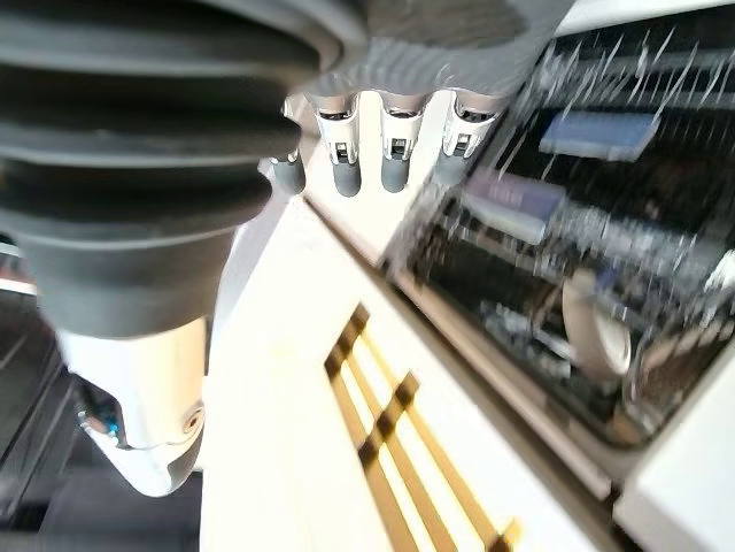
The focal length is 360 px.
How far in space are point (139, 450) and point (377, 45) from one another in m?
0.135

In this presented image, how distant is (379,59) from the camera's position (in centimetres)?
7.5

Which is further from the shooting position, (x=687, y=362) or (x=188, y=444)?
(x=687, y=362)

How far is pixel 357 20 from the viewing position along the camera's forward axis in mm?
62

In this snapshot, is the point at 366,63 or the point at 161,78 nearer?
the point at 161,78

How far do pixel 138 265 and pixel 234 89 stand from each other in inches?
1.39

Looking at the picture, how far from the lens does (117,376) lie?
0.086 m

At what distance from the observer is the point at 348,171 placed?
177mm

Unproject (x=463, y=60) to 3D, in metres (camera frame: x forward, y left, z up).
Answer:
(0.076, -0.024, 0.049)

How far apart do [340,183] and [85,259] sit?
13.8 cm

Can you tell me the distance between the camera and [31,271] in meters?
0.068

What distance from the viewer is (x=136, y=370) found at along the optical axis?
0.086 m

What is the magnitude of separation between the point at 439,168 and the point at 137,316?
13.7 cm

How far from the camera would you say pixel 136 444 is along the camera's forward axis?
0.388ft

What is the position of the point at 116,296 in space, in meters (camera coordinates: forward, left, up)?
(0.070, 0.045, 0.000)

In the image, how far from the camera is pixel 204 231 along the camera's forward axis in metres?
0.066

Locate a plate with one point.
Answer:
[601,335]
